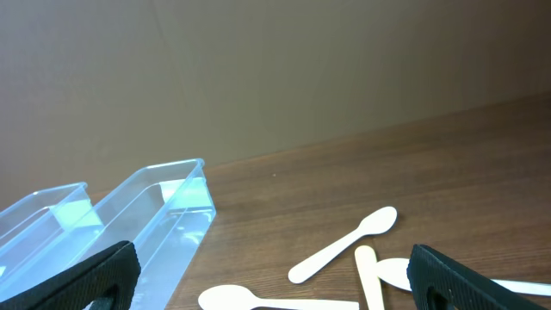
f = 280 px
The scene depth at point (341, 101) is 59.1 centimetres.
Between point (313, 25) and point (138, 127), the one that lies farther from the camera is point (138, 127).
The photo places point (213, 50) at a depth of 55.6 centimetres.
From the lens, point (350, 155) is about 53.8 centimetres away.
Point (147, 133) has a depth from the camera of 63.6 centimetres.
